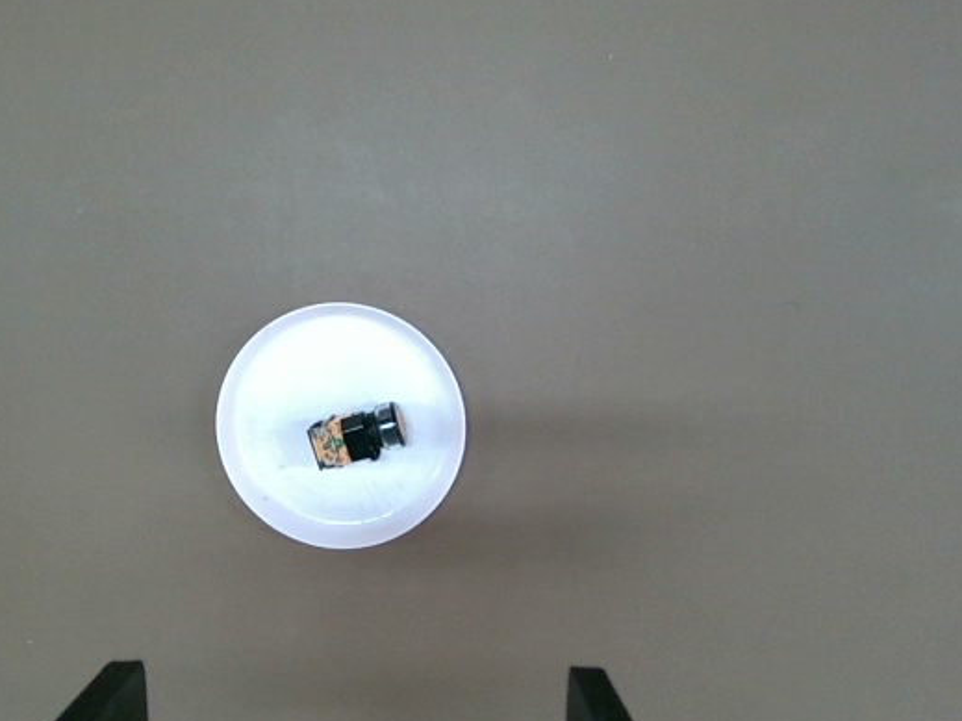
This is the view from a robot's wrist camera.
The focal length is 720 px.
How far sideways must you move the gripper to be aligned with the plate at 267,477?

The arm's lateral step to align the jaws with the plate at 267,477 is 9.5 centimeters to the left.

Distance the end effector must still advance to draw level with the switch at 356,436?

The gripper's remaining advance to be level with the switch at 356,436 is 35.9 centimeters.

